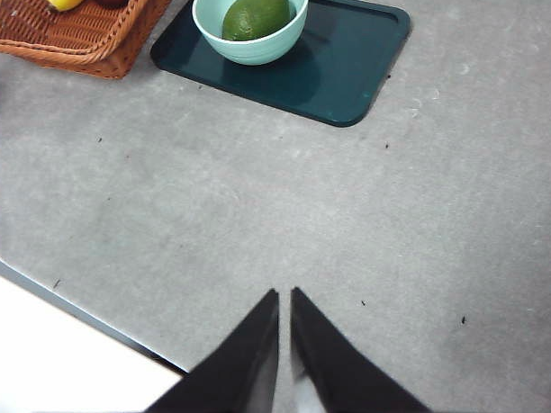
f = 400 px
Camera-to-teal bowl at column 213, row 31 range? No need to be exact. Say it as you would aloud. Four hundred twenty-six millimetres.
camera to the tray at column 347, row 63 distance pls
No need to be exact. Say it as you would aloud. Four hundred thirty-one millimetres.
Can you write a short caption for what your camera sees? A gray tabletop holds a basket and a tray with a bowl on it, seen from above the gripper.
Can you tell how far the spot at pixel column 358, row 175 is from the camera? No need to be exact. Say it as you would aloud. Three hundred seventy-five millimetres.
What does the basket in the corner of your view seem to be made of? It seems to be woven from wicker or a wicker-like material.
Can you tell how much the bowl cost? No, I can't tell its price.
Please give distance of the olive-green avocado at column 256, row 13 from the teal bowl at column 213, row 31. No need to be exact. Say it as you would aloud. Fifty millimetres.
